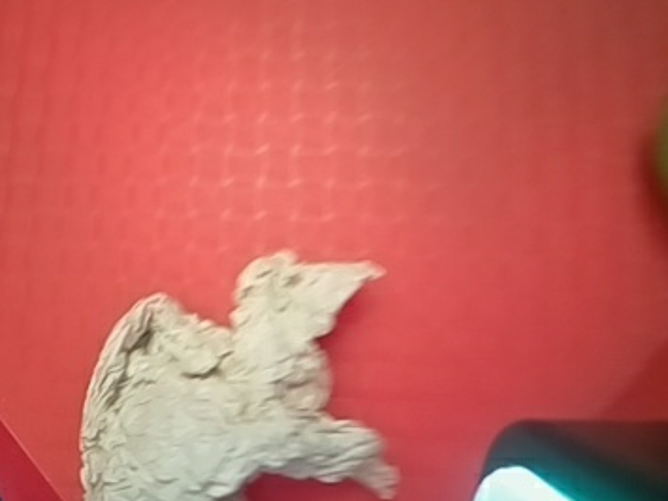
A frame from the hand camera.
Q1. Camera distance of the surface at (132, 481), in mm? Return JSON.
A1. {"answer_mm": 121}

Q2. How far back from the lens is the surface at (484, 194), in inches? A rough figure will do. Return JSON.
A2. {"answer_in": 6}

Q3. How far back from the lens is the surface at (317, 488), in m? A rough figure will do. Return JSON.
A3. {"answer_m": 0.15}

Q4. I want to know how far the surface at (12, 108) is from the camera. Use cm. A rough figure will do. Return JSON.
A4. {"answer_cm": 16}

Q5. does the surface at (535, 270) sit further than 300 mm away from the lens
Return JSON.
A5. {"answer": false}

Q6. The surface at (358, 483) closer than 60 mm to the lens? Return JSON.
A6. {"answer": false}

